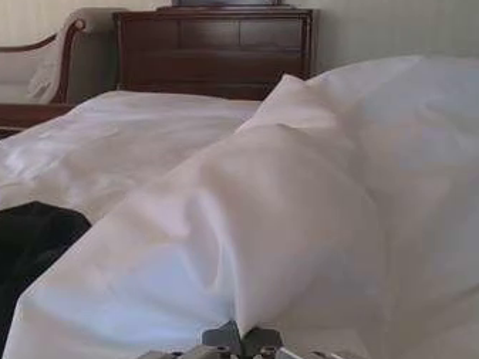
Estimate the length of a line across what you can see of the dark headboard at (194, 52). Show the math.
Real span ≈ 111.3 cm
Endpoints: (120, 52), (311, 52)
Apparent span = 311 - 120 = 191 px
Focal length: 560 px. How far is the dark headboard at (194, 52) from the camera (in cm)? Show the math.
Depth = focal length × real span / apparent span = 560 × 111.3 / 191 = 326.3 cm
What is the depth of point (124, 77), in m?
3.325
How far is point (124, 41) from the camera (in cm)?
325.7
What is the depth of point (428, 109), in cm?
47.2
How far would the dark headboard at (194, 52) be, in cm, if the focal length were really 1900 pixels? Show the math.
Depth = focal length × real span / apparent span = 1900 × 111.3 / 191 = 1107.2 cm
